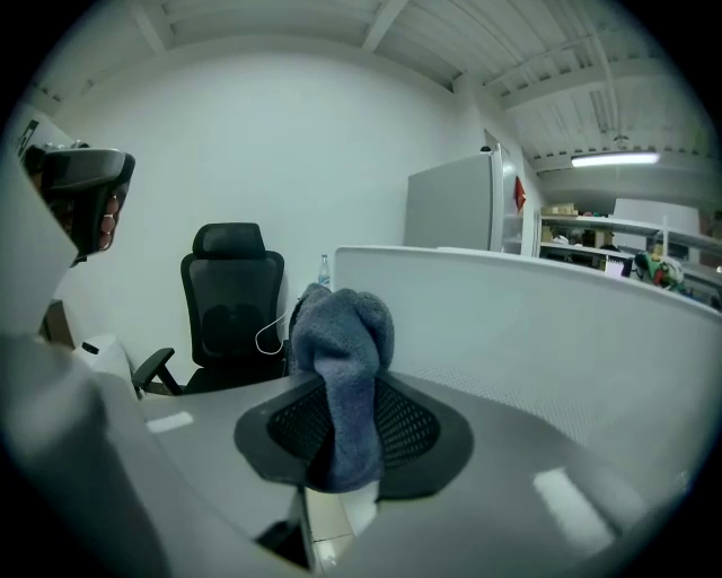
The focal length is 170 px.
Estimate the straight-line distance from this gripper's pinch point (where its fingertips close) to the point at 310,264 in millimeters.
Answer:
888

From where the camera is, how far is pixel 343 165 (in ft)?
2.823

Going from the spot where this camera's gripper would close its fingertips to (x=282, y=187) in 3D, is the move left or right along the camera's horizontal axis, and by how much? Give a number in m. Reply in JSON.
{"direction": "left", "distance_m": 0.404}

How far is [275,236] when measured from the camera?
2.730 feet

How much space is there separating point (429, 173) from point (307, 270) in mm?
864

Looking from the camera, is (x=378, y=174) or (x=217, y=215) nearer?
(x=217, y=215)

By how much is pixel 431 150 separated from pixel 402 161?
1.062 feet

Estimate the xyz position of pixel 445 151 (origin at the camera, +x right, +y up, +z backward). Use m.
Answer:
(0.679, 1.080, -1.059)

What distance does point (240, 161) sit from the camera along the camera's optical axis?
67.0cm

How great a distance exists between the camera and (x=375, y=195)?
37.97 inches

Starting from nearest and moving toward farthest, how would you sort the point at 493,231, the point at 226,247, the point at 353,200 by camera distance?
the point at 493,231
the point at 226,247
the point at 353,200

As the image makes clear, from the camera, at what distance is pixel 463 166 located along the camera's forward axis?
617 millimetres

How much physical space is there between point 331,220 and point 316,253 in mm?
203

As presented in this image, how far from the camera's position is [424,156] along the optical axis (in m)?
1.013

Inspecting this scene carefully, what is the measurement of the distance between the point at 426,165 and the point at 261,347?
1563 millimetres

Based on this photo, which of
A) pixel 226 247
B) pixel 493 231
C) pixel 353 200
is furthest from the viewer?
pixel 353 200

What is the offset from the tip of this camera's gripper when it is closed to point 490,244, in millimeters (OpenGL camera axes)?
(535, 227, -473)

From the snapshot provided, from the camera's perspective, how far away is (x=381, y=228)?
3.370 feet

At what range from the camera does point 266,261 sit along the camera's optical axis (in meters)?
0.787

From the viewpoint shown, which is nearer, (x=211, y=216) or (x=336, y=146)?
(x=211, y=216)

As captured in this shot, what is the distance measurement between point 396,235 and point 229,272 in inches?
38.68

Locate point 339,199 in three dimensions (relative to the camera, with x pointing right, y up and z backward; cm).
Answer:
(-11.9, 50.1, -90.1)

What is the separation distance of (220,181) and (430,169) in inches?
44.16

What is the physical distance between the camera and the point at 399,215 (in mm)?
1049

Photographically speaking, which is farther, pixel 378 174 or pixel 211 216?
pixel 378 174

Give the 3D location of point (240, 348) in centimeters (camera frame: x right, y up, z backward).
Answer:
(-59.1, -30.3, -71.7)

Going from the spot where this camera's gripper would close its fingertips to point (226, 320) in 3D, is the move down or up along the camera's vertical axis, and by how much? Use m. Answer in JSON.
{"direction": "down", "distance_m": 0.105}
